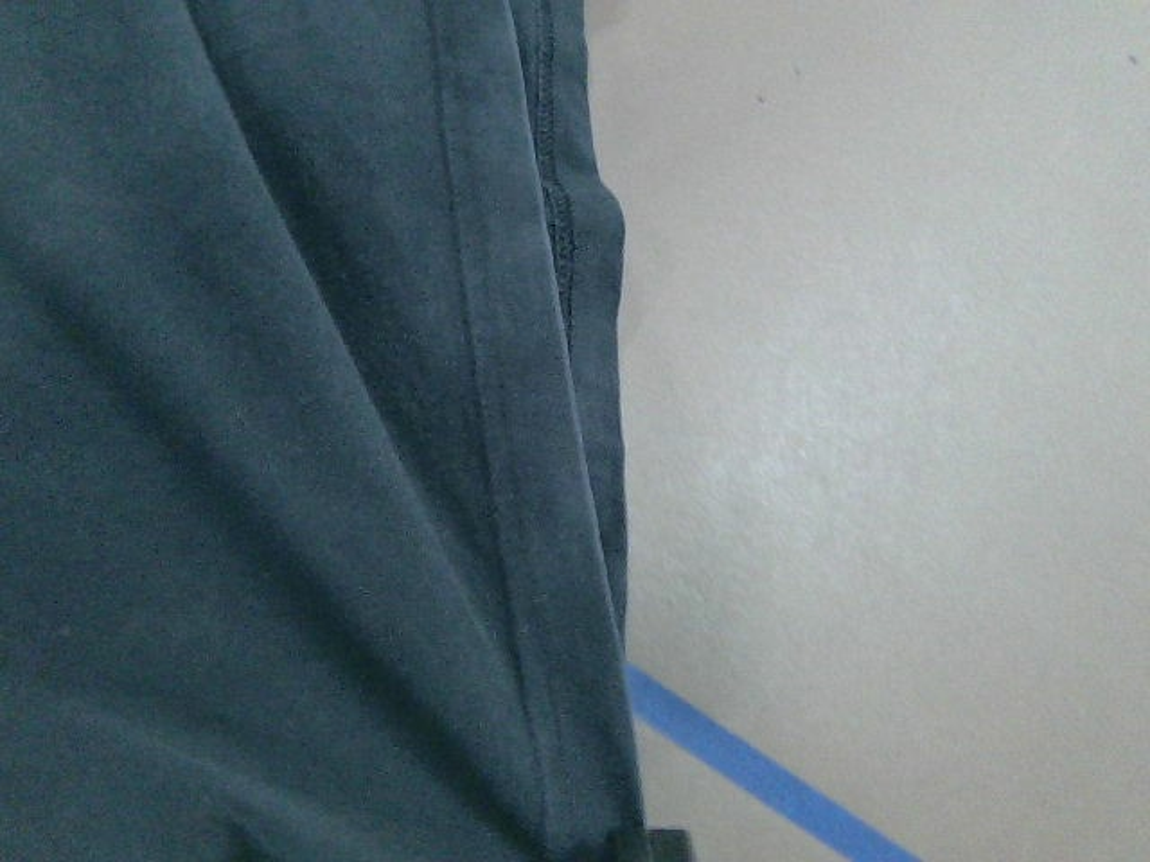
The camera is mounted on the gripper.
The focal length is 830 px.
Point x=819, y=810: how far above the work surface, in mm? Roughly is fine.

Its height is 0 millimeters.

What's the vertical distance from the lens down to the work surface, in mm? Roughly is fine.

It's 201 millimeters up.

